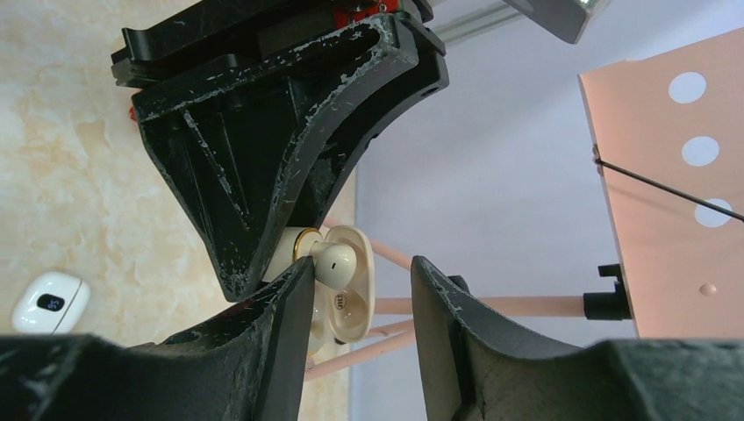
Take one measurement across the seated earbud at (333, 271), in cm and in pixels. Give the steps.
Real size: about 1.8 cm
Opposite edges: (333, 243), (333, 288)
Size in pixels = 288 - 243 = 45 px
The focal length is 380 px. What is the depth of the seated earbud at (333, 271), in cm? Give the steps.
Distance = focal length * real size / size in pixels = 380 * 1.8 / 45 = 15.2 cm
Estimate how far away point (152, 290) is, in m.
0.410
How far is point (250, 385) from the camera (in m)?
0.067
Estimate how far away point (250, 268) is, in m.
0.148
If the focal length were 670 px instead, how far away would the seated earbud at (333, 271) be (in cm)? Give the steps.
Distance = focal length * real size / size in pixels = 670 * 1.8 / 45 = 26.8 cm
